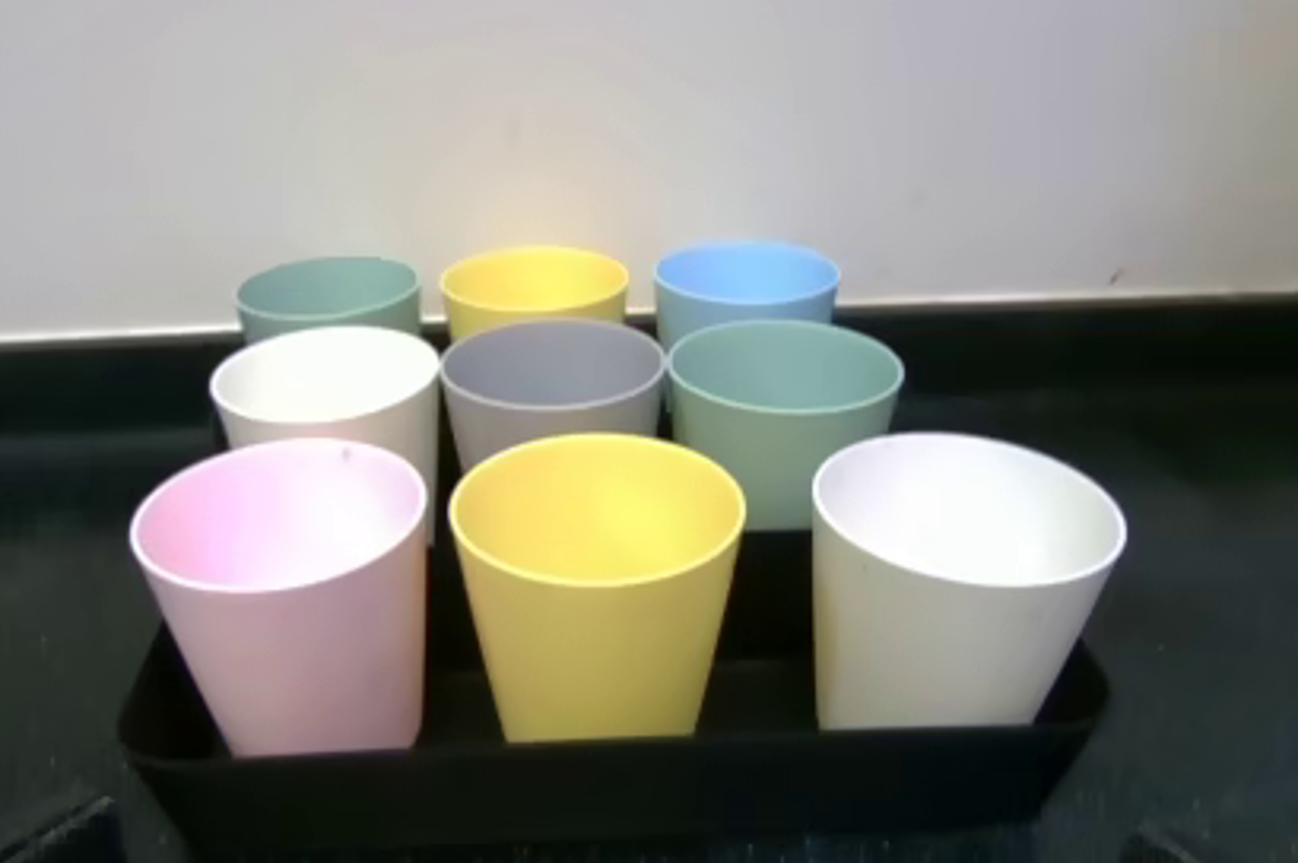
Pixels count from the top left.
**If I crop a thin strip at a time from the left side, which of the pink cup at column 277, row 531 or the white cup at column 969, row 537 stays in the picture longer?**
the white cup

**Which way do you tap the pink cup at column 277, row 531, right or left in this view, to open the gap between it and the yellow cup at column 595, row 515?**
left

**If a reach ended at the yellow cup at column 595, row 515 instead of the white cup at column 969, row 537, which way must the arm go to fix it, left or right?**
right

